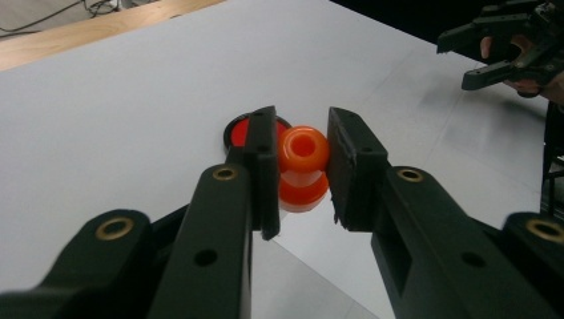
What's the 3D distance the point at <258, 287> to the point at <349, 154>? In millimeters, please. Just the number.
138
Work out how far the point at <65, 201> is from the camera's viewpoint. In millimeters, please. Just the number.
206
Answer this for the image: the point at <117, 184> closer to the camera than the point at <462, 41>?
yes
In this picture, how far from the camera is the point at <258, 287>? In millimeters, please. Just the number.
188
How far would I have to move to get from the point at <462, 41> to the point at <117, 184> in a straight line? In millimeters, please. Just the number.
389
